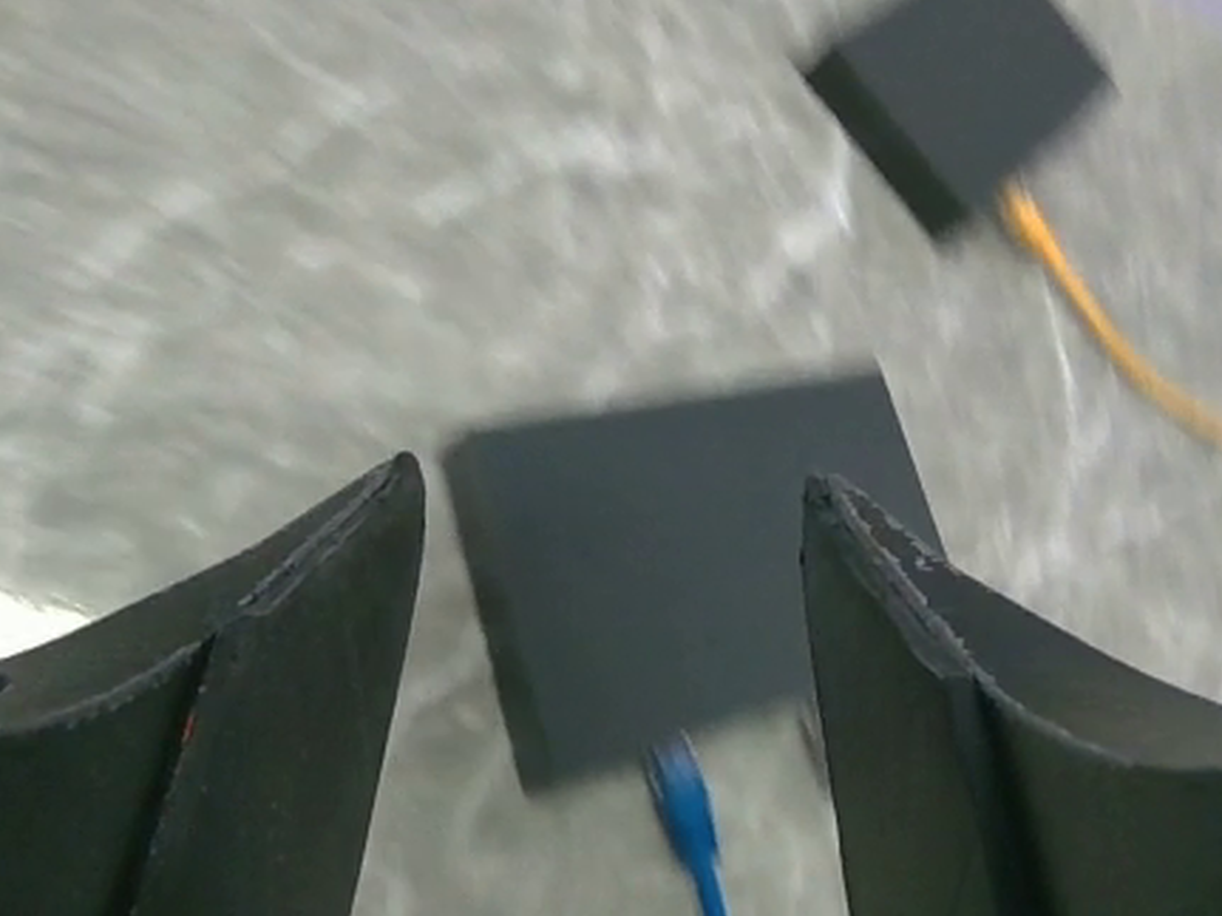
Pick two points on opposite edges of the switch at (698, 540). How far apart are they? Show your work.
True size ≈ 9.6 cm
Edges: (664, 400), (741, 717)
Apparent size = √((741 - 664)² + (717 - 400)²) = 326 px
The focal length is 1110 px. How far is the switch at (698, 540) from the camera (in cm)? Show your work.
Depth = focal length · true size / apparent size = 1110 · 9.6 / 326 = 32.7 cm
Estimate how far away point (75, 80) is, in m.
0.318
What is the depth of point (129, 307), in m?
0.302
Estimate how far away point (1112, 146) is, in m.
0.564
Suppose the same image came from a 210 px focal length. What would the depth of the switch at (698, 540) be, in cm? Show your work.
Depth = focal length · true size / apparent size = 210 · 9.6 / 326 = 6.2 cm
